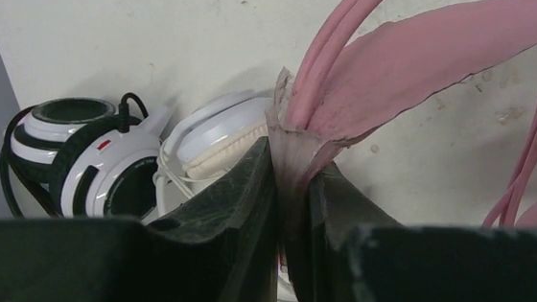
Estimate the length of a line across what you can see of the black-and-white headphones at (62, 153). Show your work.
Physical size ~ 13.0 cm
Endpoints: (1, 152), (156, 156)
Size in pixels = sqrt((156 - 1)**2 + (156 - 152)**2) = 155 px
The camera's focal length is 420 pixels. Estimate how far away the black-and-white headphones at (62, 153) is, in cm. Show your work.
Depth = focal length * physical size / size in pixels = 420 * 13.0 / 155 = 35.2 cm
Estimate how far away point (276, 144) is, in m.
0.117
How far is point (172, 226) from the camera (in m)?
0.071
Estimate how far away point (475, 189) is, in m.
0.305
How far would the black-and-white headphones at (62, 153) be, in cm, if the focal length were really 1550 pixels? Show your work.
Depth = focal length * physical size / size in pixels = 1550 * 13.0 / 155 = 130.0 cm
